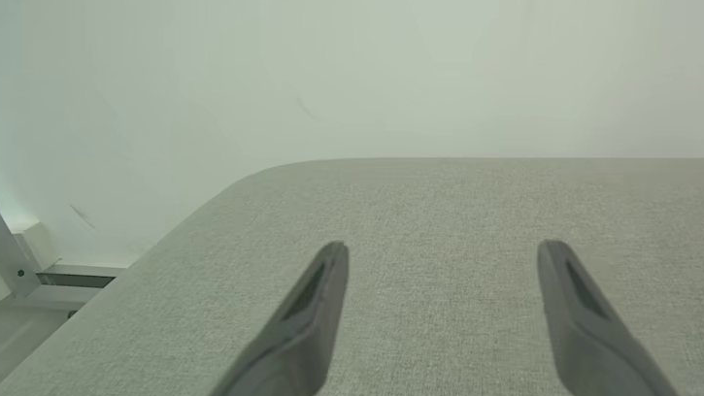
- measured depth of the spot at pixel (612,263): 0.282 m
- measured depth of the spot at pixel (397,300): 0.290 m
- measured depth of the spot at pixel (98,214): 0.931 m
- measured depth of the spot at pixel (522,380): 0.220 m
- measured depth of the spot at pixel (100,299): 0.385 m
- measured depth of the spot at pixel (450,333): 0.257 m
